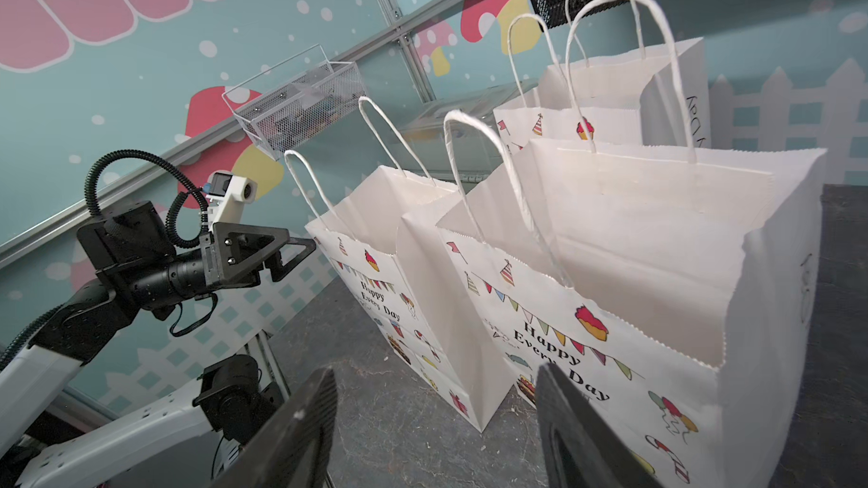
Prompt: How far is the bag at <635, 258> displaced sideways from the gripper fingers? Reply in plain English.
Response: The sideways correction needed to align the end effector with the bag at <635, 258> is 0.197 m to the right.

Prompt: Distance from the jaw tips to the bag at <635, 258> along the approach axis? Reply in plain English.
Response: Projected onto the approach axis, the distance from the fingertips to the bag at <635, 258> comes to 0.202 m.

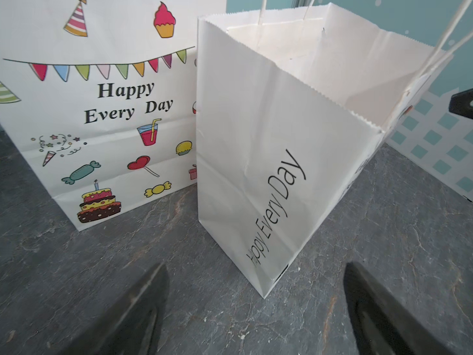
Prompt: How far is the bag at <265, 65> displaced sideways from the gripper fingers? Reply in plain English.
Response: The sideways correction needed to align the end effector with the bag at <265, 65> is 0.008 m to the right.

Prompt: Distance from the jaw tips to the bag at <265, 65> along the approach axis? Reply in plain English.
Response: Projected onto the approach axis, the distance from the fingertips to the bag at <265, 65> comes to 0.080 m.

